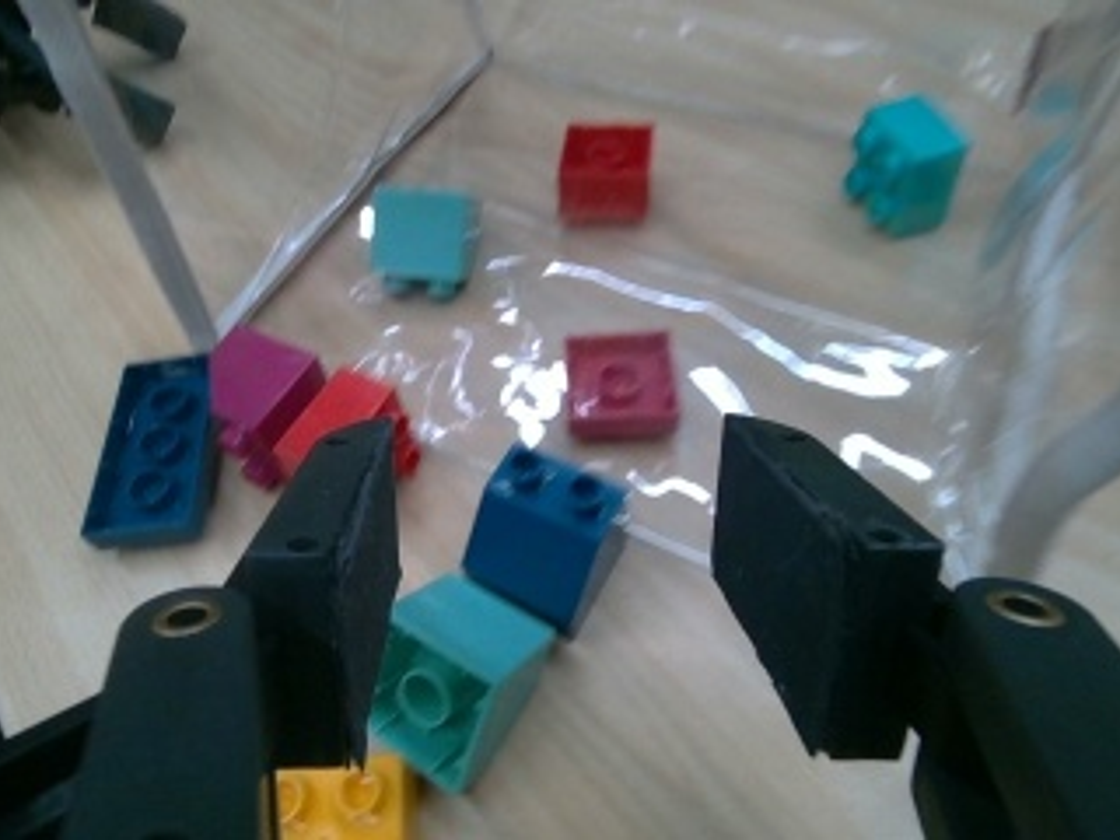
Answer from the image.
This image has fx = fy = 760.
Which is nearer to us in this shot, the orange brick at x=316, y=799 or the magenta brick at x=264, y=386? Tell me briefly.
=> The orange brick is closer to the camera.
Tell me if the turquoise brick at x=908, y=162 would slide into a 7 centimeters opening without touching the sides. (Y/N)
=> Y
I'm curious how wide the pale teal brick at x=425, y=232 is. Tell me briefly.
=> 3 centimeters or so.
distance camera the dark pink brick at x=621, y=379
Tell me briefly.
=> The camera is 22 centimeters from the dark pink brick at x=621, y=379.
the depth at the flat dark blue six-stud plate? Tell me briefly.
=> About 23 centimeters.
